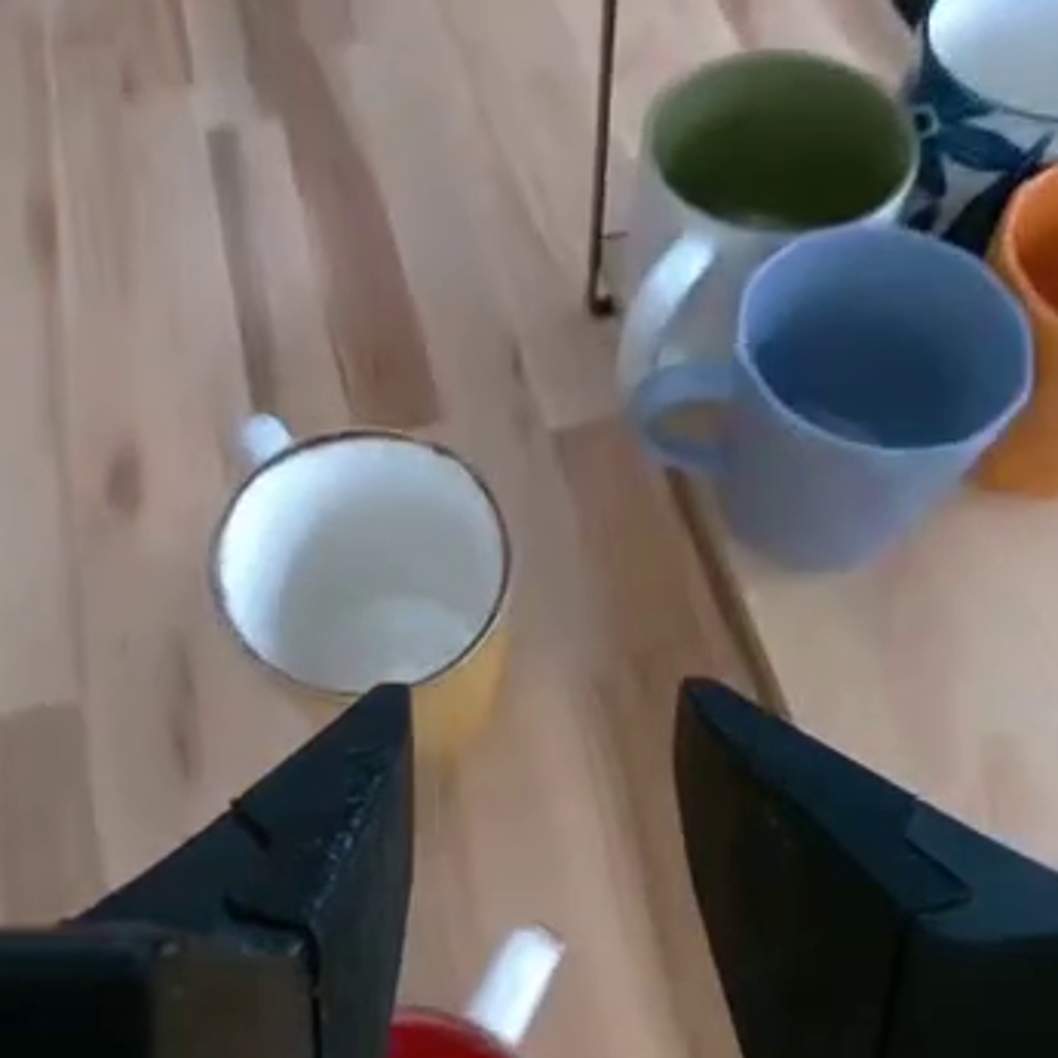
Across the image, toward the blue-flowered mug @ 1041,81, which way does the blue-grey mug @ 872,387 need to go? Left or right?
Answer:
right
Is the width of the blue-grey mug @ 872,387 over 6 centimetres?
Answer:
yep
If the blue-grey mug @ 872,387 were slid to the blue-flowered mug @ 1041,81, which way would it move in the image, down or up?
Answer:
up
